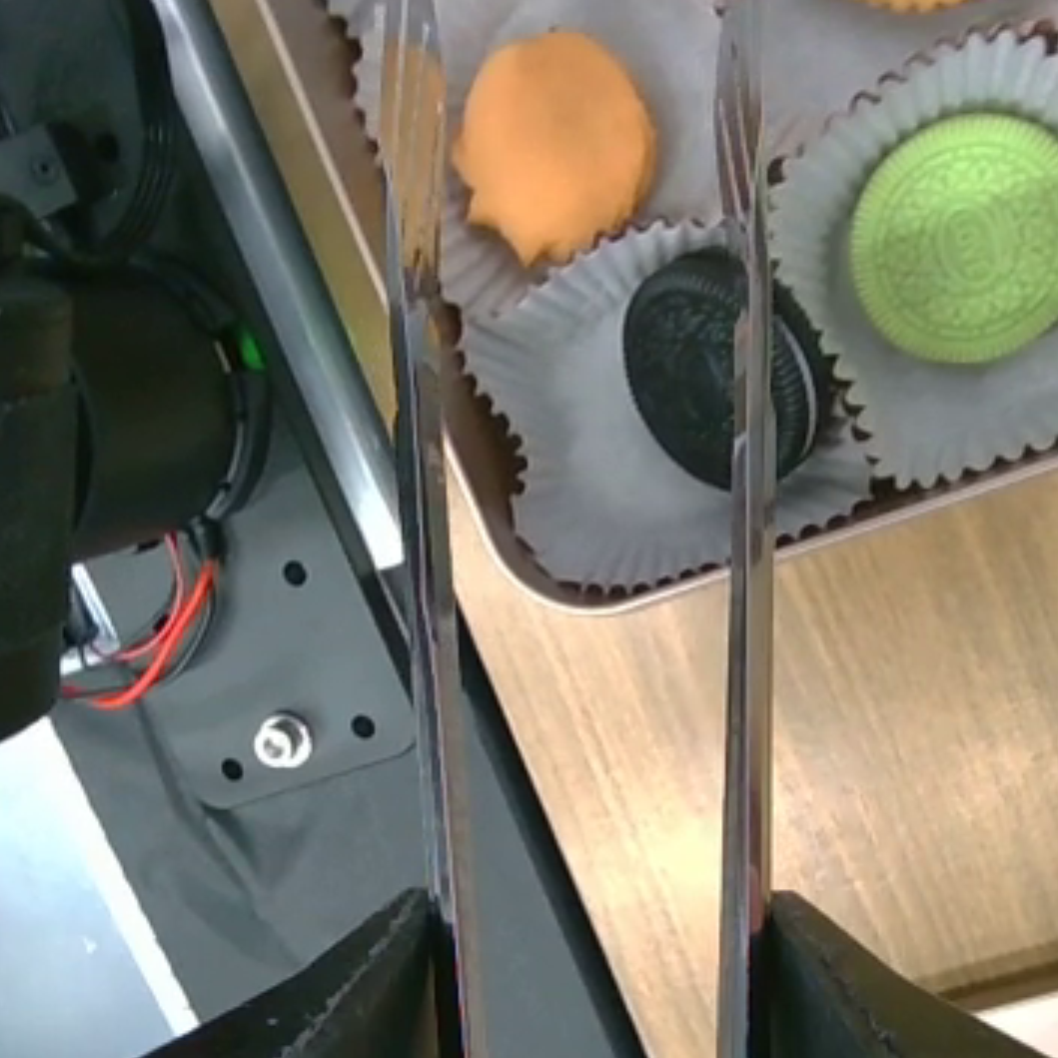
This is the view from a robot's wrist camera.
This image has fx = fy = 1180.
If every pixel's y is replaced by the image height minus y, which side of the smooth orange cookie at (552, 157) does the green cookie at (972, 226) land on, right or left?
Right
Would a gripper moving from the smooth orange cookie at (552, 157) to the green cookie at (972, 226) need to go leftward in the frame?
No
